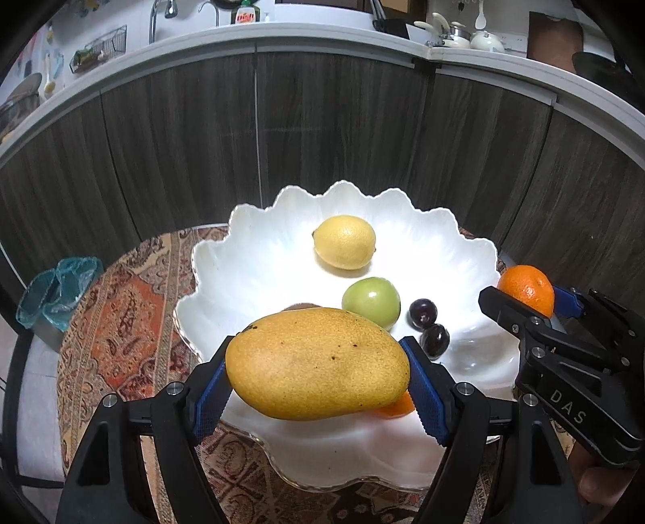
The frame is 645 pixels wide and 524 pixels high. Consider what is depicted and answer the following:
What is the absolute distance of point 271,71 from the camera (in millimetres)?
406

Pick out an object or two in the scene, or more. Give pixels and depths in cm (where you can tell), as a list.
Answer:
- mango (317, 365): 8.3 cm
- small orange fruit (397, 406)
- white bowl (250, 274): 22.1 cm
- green apple (372, 301): 18.2 cm
- lemon (345, 247): 22.5 cm

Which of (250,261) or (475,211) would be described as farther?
(475,211)

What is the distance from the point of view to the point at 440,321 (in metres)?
0.22

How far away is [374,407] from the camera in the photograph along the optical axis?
87 millimetres

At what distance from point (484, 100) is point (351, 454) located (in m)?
0.59

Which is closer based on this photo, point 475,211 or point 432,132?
point 475,211

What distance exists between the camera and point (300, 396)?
7.8 centimetres

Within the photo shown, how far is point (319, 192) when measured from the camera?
66.6 centimetres

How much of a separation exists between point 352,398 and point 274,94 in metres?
0.59

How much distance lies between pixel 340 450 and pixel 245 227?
201 mm

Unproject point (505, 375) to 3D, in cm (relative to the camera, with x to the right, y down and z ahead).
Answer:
(13.6, 7.4, 13.3)

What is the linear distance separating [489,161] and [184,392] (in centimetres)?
56.2

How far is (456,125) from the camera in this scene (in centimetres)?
43.2

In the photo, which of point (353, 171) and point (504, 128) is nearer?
point (504, 128)

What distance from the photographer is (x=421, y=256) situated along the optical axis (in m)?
0.26

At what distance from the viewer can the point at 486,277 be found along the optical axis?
0.20 metres

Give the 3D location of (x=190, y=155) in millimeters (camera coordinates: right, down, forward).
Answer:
(-317, -289, 498)
